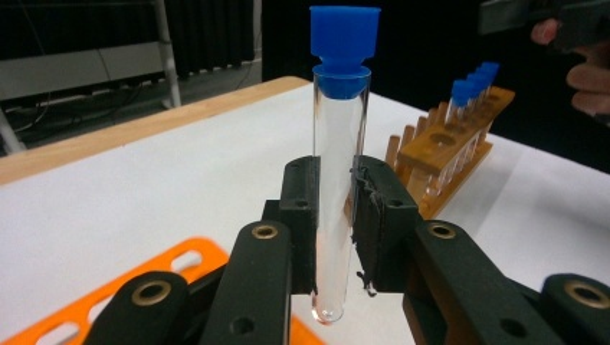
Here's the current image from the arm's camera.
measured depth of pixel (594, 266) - 275mm
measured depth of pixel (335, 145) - 74mm
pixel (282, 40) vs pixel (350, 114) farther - Pixel (282, 40)
